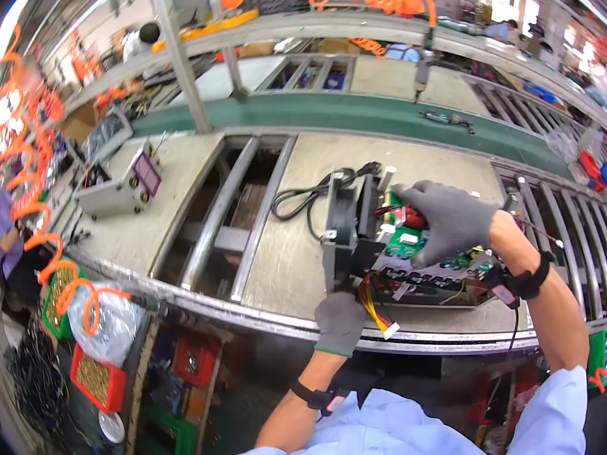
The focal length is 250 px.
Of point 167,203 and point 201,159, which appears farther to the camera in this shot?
point 201,159

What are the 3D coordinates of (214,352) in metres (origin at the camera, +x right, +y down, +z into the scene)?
(-0.331, 0.453, 0.781)

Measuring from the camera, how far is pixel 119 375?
377 millimetres

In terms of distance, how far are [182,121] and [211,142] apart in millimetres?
409

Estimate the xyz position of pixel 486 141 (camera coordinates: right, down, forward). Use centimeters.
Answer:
(73.3, -35.1, 75.0)

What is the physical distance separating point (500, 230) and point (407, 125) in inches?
28.84

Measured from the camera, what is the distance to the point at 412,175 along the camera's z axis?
657 mm

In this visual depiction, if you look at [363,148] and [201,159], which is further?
[201,159]

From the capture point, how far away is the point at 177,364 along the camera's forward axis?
0.724 m

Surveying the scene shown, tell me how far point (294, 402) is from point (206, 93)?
4.831 feet

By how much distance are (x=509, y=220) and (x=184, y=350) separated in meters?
0.985

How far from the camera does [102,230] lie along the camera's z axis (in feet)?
2.243

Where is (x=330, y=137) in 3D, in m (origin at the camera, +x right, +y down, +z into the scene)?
(0.089, -0.308, 0.801)

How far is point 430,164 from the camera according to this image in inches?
26.88

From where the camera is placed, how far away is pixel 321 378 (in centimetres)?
34.8

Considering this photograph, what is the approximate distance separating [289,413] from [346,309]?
8.06 inches

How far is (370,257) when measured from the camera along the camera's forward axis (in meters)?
0.363

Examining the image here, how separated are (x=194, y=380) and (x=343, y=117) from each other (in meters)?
1.134

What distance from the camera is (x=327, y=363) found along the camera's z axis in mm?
356

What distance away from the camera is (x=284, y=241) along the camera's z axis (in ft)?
1.939
